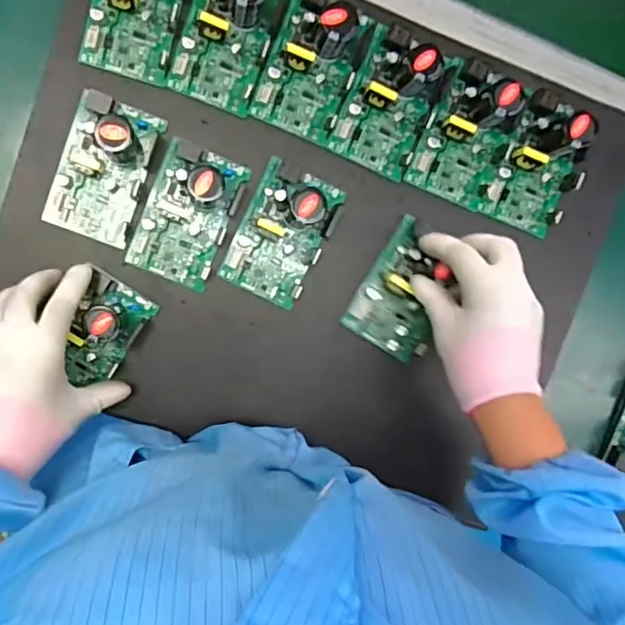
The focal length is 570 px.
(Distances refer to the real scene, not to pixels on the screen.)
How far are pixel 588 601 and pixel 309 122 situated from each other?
15.52 inches

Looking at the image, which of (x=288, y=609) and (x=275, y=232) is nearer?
(x=288, y=609)

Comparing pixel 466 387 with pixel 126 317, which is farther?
pixel 126 317

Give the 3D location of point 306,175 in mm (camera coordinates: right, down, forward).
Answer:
(-9, -113, 487)

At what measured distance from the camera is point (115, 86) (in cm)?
45.7

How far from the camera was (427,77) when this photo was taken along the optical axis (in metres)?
0.461

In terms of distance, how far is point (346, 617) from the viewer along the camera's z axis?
7.58 inches

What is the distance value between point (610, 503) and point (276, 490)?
8.52 inches

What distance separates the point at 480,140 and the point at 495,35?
13.2 centimetres

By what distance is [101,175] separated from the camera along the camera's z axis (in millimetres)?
456

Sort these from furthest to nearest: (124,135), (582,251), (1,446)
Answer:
1. (582,251)
2. (124,135)
3. (1,446)

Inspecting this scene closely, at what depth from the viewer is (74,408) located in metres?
0.419

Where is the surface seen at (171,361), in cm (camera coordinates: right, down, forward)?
(-12.5, 4.3, 48.7)

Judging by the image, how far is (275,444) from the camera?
42.0 cm

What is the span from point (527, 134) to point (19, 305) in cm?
44.0

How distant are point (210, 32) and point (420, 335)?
30.3cm

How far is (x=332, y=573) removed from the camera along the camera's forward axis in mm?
206

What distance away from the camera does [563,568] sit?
0.374 metres

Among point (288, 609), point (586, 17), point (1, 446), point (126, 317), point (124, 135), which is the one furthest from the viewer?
point (586, 17)

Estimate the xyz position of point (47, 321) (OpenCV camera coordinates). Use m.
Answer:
(-0.196, 0.007, 0.404)

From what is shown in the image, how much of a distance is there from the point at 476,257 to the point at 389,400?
198 mm

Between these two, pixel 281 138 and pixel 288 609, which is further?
pixel 281 138

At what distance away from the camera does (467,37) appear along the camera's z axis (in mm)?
562
